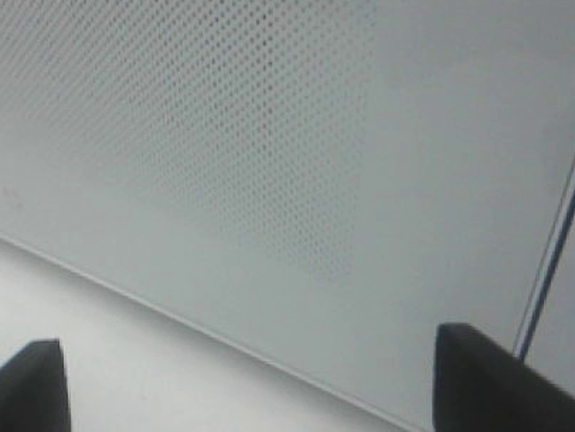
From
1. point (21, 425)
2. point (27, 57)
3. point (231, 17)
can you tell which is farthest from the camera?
point (27, 57)

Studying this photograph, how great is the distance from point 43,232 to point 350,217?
0.425 ft

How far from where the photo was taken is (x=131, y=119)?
0.628ft

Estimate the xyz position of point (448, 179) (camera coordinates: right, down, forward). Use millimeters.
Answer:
(34, -8, 151)

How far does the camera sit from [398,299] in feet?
0.585

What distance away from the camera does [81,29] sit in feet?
0.594

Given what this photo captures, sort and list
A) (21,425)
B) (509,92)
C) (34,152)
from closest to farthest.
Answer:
1. (21,425)
2. (509,92)
3. (34,152)

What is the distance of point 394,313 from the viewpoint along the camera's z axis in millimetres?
182

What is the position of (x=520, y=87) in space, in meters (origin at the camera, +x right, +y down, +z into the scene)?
(0.042, -0.024, 0.132)

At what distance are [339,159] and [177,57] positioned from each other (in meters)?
0.047

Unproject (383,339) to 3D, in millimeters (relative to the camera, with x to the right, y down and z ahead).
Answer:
(25, 32, 190)

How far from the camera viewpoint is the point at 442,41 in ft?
0.442

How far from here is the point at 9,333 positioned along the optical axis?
0.246 meters

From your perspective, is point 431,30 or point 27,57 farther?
point 27,57

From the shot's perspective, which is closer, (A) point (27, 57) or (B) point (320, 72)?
(B) point (320, 72)

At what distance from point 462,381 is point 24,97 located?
6.20 inches

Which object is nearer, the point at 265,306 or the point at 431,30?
the point at 431,30

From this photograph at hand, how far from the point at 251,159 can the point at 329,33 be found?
4.3 cm

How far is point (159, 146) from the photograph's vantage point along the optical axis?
0.192 metres

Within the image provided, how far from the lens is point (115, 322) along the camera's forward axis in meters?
0.252

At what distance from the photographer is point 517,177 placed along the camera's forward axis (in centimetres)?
14.3

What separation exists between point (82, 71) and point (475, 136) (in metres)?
0.107

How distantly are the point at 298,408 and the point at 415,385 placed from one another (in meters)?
0.048
